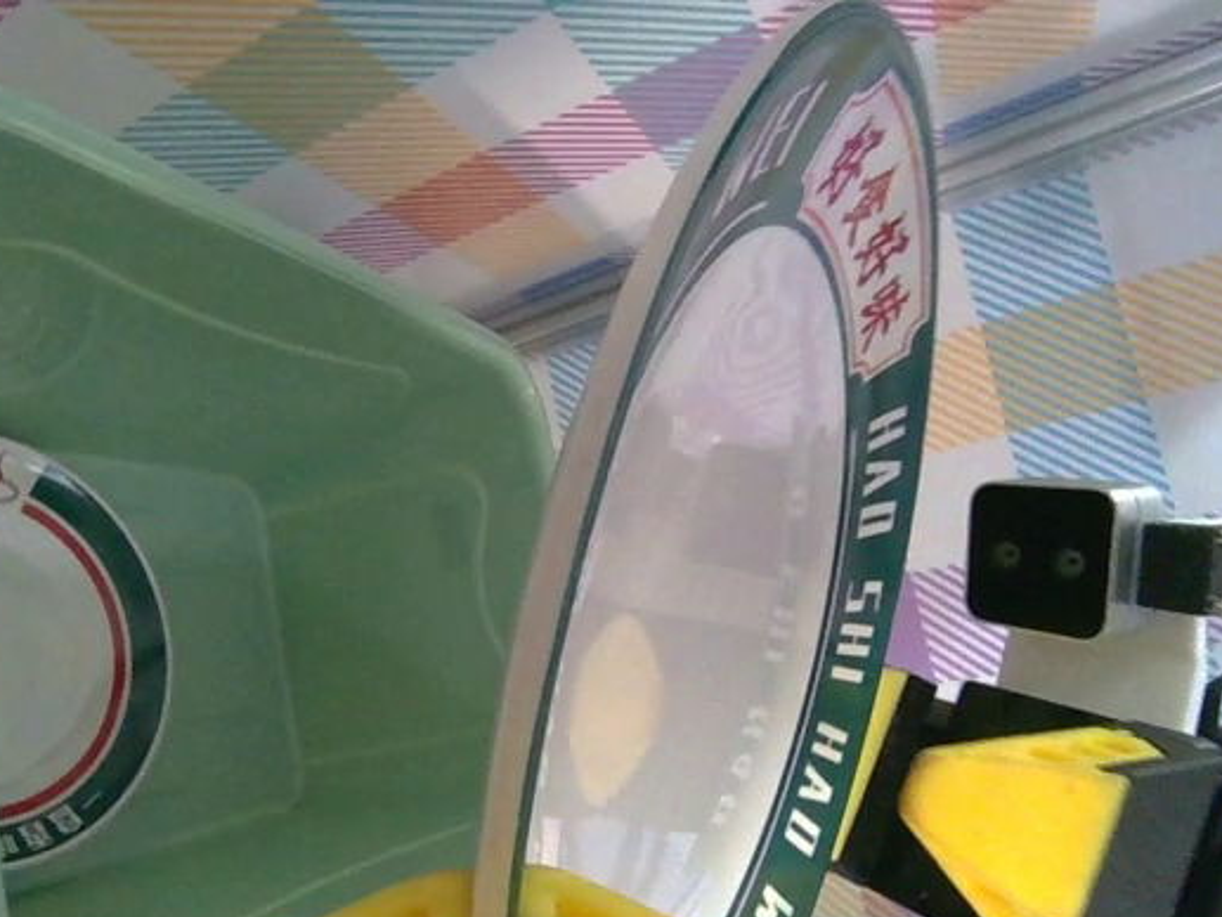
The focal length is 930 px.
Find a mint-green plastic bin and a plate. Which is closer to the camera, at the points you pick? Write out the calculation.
Mint-green plastic bin: pixel (317, 447), depth ~ 53.1 cm
Plate: pixel (72, 636), depth ~ 42.2 cm
Compare the depths: 42.2 < 53.1
Answer: plate
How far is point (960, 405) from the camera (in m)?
0.711
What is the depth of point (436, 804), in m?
0.478
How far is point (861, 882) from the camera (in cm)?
26.3
